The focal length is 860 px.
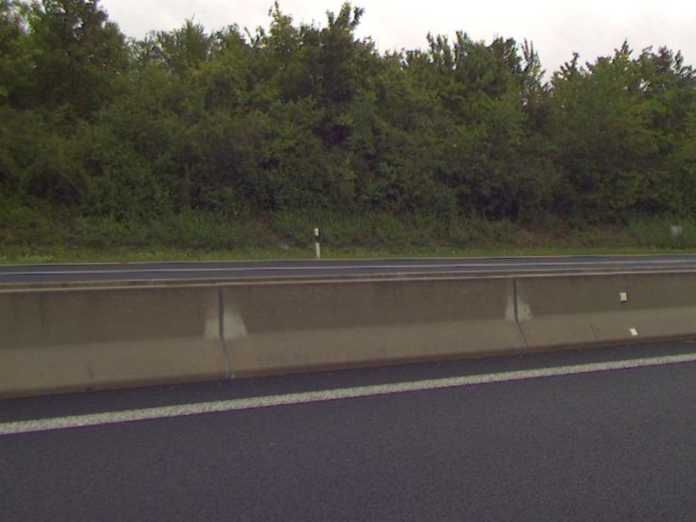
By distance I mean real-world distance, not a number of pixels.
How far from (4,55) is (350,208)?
1495 centimetres

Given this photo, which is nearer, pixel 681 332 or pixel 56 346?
pixel 56 346

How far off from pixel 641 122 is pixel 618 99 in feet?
19.5

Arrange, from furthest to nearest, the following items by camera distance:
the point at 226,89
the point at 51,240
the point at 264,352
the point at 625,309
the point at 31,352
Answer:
the point at 226,89
the point at 51,240
the point at 625,309
the point at 264,352
the point at 31,352

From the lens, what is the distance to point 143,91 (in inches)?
1307

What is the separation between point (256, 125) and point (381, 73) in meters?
7.49

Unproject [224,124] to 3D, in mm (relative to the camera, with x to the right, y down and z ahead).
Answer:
(-4930, -5228, 33688)

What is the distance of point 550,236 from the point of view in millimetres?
42381

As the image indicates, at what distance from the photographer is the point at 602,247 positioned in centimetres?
3852

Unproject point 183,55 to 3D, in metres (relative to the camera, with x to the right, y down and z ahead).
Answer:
(-7.33, -8.74, 37.45)

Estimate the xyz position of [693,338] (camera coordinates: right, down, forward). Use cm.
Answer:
(409, 87, 1030)

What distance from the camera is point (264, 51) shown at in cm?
3770

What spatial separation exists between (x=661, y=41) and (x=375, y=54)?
24.8m

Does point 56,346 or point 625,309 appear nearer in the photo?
point 56,346

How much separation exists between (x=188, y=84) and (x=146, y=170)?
684cm

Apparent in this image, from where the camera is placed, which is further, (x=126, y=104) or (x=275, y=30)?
(x=275, y=30)

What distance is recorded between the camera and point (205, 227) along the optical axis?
3182cm

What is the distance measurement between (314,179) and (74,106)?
1006 centimetres

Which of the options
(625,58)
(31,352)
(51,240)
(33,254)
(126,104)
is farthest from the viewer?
(625,58)

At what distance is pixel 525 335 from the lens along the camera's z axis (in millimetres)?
9593

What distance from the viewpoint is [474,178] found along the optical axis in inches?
1644

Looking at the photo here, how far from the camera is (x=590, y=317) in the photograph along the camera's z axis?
1019cm

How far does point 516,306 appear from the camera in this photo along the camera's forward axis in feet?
31.7
